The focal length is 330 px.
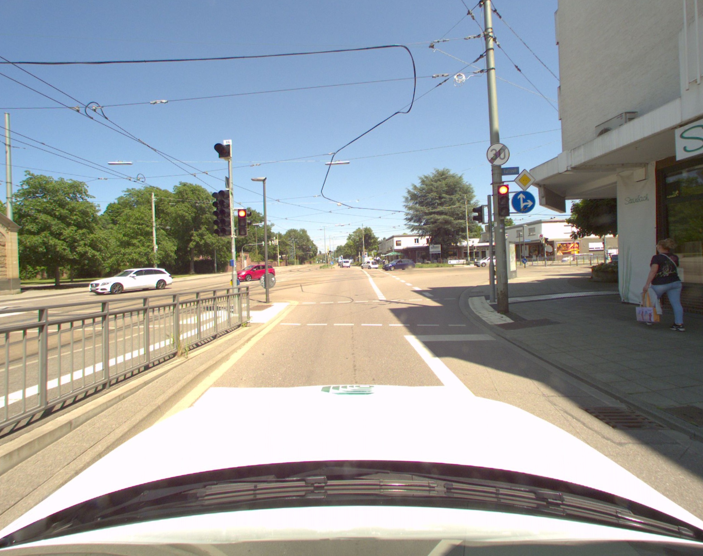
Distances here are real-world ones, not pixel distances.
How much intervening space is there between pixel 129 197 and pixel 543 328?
55881 mm

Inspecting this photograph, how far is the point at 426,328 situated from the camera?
7.41 metres

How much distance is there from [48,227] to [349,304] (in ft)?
88.7

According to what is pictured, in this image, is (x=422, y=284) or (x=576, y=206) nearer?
(x=576, y=206)

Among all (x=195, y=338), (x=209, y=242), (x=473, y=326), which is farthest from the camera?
(x=209, y=242)

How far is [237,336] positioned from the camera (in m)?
6.51

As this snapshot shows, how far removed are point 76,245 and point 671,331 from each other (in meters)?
33.8

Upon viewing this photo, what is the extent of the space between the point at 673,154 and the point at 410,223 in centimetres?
6263

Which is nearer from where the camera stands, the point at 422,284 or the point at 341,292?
the point at 341,292

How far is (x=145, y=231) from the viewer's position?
37686 millimetres

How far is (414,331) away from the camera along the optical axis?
7.11 m

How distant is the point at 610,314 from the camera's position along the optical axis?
24.1 feet

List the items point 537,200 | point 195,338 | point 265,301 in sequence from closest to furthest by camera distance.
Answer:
point 195,338, point 537,200, point 265,301

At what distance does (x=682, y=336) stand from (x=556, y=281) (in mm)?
11233

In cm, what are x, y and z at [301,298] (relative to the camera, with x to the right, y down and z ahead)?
(-213, 85, 1377)

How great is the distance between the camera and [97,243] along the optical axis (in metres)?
27.2

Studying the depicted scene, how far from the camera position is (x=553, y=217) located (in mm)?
64920

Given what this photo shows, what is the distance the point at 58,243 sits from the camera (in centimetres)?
2401

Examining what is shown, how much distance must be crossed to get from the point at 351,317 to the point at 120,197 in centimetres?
5112

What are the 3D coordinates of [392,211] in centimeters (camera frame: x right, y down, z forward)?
(346, -565, 2778)

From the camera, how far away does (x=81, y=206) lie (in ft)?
85.4

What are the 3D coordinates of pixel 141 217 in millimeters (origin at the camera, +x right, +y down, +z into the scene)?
(-24884, -6989, 37713)

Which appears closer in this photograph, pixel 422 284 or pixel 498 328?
pixel 498 328
